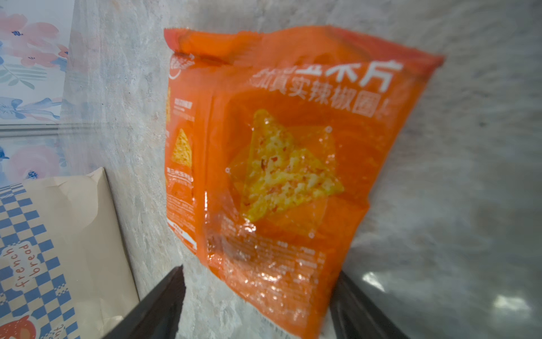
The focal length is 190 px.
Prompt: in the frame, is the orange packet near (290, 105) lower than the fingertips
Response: no

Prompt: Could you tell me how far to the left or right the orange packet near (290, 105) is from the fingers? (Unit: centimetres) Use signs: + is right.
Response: +1.4

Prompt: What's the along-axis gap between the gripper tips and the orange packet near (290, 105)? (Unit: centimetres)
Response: 1.1

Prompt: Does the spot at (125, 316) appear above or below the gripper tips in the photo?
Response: below

